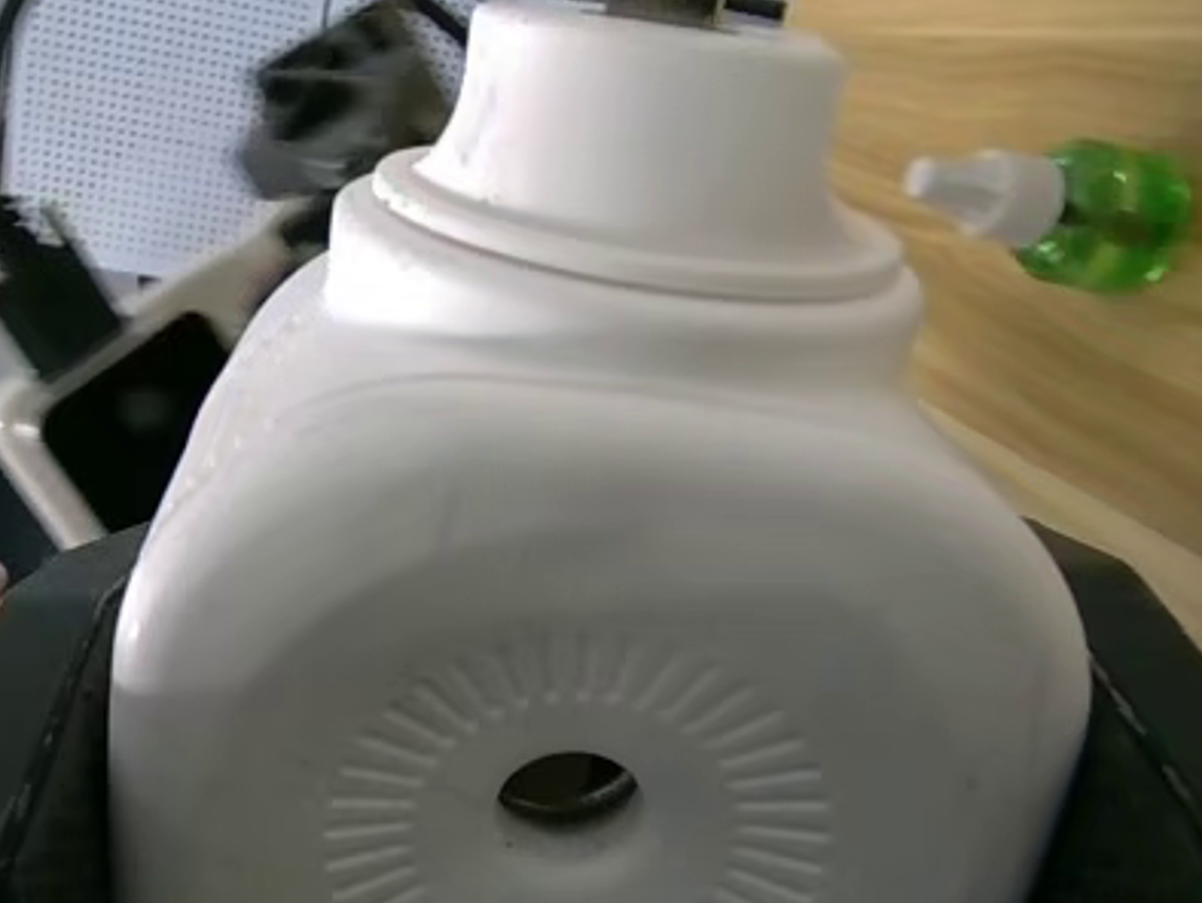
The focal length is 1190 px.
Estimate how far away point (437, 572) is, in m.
0.063
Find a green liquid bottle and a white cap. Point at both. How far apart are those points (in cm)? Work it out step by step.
Green liquid bottle: pixel (1090, 212), depth ≈ 35.2 cm
White cap: pixel (1002, 196), depth ≈ 34.2 cm
Offset in the image plane ≈ 3.2 cm
Depth offset = 35.2 - 34.2 = 1.0 cm
Distance = √(offset in the image plane² + depth offset²) = √(3.2² + 1.0²) = 3.4 cm
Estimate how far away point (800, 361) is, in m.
0.065
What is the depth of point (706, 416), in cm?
6.2
